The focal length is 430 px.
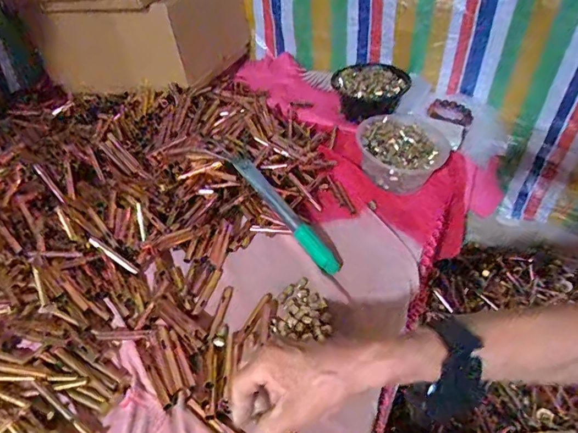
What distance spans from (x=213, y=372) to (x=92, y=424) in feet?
0.452

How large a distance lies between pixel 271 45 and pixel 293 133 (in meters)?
0.373

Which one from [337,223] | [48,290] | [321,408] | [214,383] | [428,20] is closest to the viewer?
[321,408]

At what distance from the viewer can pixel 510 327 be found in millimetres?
386

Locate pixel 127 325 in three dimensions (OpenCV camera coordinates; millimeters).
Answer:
(-213, 143, 571)

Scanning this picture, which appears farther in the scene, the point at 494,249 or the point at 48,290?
the point at 494,249

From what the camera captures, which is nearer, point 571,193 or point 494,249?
point 571,193

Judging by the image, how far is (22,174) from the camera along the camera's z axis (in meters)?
0.755

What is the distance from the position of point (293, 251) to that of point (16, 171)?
513mm

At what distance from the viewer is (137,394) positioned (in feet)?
1.642

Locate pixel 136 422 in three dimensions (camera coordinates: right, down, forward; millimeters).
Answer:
(-169, 228, 480)

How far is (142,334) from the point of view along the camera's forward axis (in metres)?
0.551

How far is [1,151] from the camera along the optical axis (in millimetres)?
838

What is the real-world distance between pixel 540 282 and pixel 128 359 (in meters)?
1.000

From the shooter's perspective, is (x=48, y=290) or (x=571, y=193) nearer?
(x=48, y=290)

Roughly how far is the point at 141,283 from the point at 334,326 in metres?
0.280

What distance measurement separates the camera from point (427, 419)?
2.655 ft

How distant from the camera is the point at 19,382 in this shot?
0.499m

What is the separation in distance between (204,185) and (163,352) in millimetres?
298

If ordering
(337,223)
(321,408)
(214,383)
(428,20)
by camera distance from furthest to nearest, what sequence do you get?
(428,20) → (337,223) → (214,383) → (321,408)

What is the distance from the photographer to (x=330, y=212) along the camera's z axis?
75.8cm

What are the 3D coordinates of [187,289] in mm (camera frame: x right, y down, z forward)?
(-143, 103, 614)

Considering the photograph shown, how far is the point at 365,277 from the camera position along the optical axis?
66.2cm
